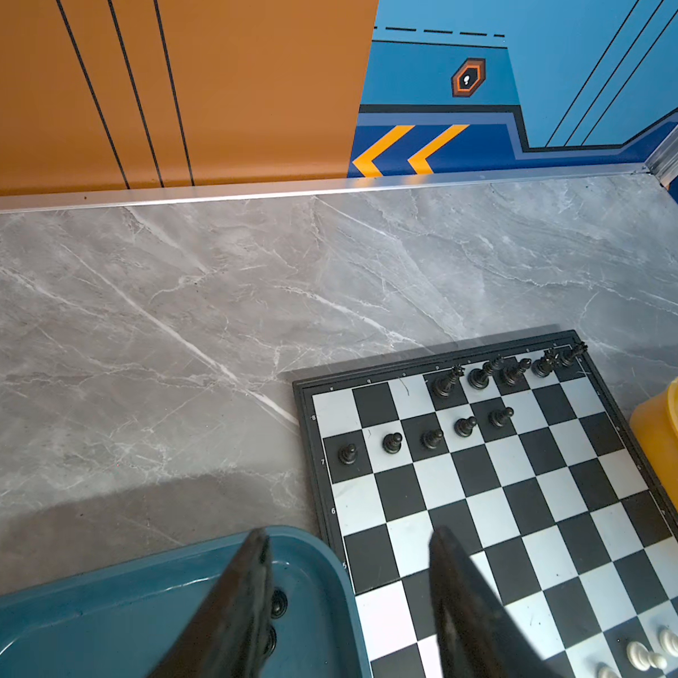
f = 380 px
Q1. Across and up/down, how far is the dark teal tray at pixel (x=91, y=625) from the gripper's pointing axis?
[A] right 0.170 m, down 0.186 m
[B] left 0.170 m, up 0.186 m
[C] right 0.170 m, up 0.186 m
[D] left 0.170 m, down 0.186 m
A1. [D] left 0.170 m, down 0.186 m

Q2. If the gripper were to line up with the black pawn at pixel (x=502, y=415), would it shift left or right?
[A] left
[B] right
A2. [B] right

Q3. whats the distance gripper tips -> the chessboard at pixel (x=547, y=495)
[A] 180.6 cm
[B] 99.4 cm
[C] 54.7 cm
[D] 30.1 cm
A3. [D] 30.1 cm

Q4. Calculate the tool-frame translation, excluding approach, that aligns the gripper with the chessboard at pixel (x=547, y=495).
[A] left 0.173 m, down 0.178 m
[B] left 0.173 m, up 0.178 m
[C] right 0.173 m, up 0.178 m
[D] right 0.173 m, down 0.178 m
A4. [D] right 0.173 m, down 0.178 m

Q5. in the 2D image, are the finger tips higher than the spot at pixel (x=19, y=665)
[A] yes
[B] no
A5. [A] yes

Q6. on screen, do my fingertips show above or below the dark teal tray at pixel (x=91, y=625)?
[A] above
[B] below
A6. [A] above

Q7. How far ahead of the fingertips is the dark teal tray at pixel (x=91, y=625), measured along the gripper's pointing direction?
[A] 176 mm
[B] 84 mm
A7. [B] 84 mm

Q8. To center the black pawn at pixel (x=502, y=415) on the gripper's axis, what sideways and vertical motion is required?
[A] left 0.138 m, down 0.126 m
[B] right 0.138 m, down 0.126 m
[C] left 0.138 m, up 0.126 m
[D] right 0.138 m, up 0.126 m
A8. [B] right 0.138 m, down 0.126 m

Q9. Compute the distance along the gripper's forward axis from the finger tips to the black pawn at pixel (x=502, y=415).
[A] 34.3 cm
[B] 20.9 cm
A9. [B] 20.9 cm

